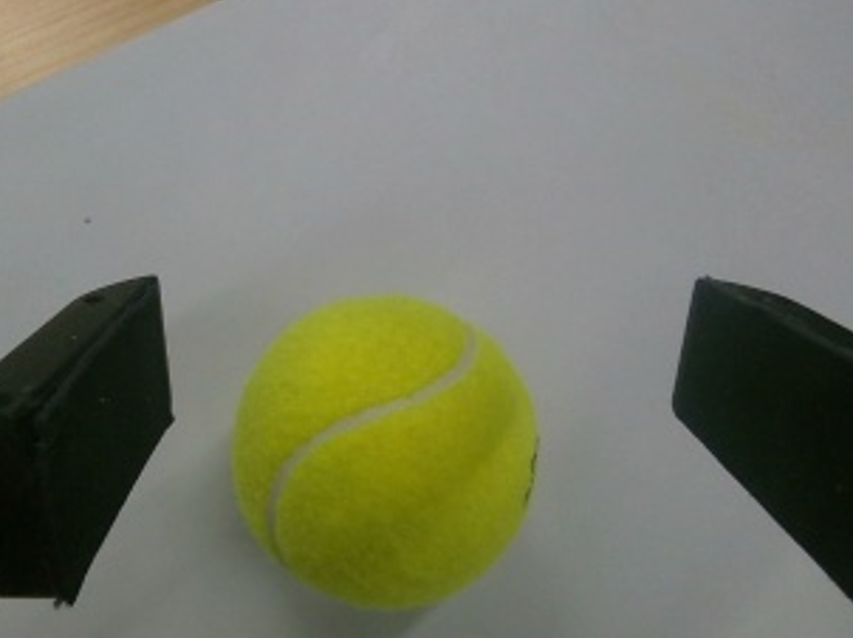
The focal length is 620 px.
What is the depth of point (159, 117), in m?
0.200
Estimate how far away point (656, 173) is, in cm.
23.1
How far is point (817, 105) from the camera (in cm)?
26.3
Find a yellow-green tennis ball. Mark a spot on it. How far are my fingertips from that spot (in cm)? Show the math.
Where the fingertips would meet: at (413, 310), depth: about 11.2 cm
Yellow-green tennis ball: at (385, 438), depth: about 10.8 cm
Ahead = object depth - fingertip depth = 10.8 - 11.2 = -0.4 cm
Right of the fingertips: about -0.5 cm
Down from the fingertips: about 2.3 cm
Straight-line distance = sqrt(ahead^2 + right^2 + down^2) = sqrt((-0.4)^2 + (-0.5)^2 + 2.3^2) = 2.4 cm
